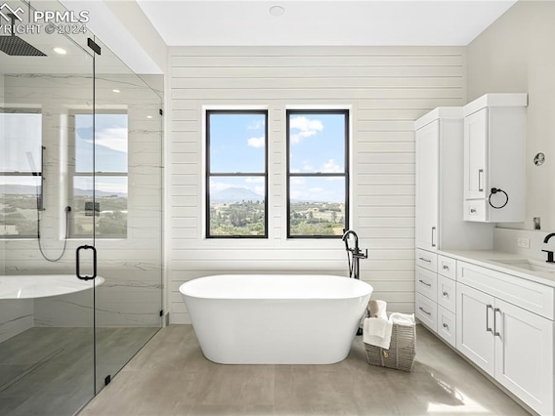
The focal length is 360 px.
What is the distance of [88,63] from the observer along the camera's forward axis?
7.72 feet

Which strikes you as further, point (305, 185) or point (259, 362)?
point (305, 185)

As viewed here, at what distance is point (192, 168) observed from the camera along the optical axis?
151 inches

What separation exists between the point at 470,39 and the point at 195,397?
13.3 ft

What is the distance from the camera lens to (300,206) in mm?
4034

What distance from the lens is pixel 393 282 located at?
12.5 feet

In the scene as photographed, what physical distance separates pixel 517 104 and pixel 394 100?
1182 mm

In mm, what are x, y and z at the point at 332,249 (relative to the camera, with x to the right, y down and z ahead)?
(586, 441, 3831)

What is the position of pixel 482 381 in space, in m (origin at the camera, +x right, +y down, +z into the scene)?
(1.47, 1.24, 2.58)

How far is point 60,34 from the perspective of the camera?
2069mm

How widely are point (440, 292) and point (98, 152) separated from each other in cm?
297

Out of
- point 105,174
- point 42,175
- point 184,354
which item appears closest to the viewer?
point 42,175

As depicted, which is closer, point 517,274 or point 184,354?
point 517,274

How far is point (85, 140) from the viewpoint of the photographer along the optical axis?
231 centimetres

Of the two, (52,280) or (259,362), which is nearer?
(52,280)

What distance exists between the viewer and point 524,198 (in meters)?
2.92

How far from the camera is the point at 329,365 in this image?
9.30 feet

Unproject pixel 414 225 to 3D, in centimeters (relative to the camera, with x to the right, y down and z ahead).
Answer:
(145, 18, 379)

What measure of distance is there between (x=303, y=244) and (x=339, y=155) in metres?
1.08

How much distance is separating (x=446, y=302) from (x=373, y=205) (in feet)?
3.93

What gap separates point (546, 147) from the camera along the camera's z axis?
8.88ft

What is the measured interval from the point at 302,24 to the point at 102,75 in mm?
1858

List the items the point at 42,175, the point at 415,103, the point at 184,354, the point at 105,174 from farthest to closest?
the point at 415,103, the point at 184,354, the point at 105,174, the point at 42,175
